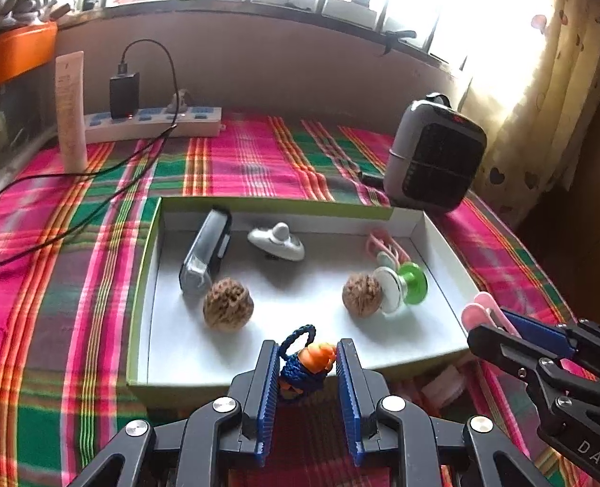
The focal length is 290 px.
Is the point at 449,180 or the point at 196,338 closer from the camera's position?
the point at 196,338

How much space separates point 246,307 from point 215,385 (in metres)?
0.058

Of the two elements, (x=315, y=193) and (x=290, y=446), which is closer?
(x=290, y=446)

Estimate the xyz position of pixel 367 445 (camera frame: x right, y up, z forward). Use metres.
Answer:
(0.017, -0.052, 0.061)

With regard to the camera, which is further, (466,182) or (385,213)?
(466,182)

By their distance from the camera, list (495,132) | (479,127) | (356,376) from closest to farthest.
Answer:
(356,376)
(479,127)
(495,132)

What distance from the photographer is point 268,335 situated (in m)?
0.174

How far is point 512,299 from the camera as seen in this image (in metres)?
0.262

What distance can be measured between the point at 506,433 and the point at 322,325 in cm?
17.1

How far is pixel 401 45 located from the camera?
20.27 inches

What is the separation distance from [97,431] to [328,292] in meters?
0.181

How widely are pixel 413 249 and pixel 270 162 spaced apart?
0.657ft

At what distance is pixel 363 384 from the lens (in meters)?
0.084

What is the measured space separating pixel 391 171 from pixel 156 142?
12.05 inches

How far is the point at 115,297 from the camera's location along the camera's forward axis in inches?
6.64

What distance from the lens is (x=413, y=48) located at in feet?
1.724

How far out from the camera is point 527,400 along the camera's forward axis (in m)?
0.167

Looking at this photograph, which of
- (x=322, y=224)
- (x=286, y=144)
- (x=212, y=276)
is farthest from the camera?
(x=286, y=144)

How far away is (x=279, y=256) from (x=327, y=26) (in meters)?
0.510

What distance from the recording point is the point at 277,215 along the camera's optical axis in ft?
0.780

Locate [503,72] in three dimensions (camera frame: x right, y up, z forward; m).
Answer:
(0.519, 0.468, 0.529)

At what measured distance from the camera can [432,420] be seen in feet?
0.219

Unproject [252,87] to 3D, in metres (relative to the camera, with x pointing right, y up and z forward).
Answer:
(-0.090, 0.301, 0.499)
